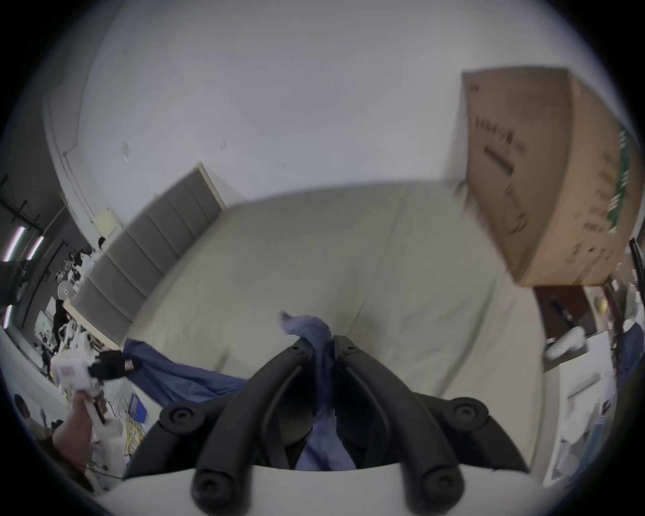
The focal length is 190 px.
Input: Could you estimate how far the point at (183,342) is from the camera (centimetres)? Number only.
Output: 46.8
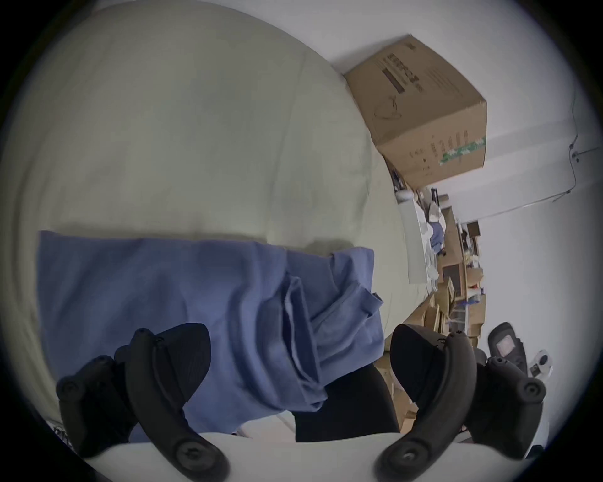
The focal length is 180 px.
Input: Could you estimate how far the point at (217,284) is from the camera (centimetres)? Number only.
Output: 12.9
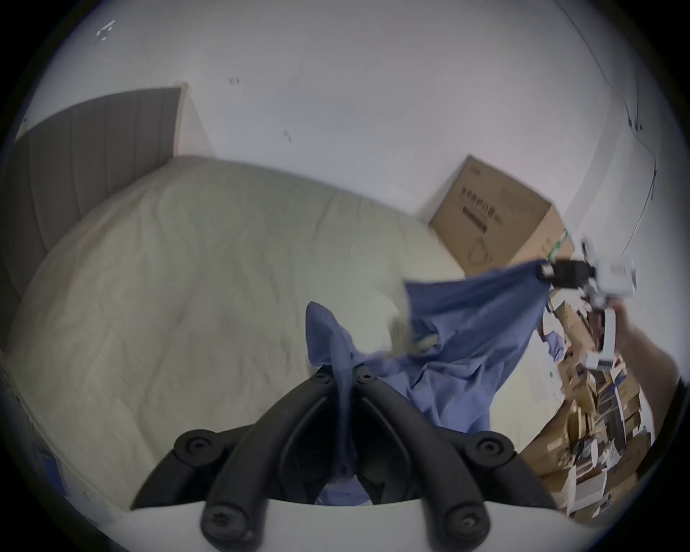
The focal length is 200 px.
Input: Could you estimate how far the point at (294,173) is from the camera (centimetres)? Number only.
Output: 89.6
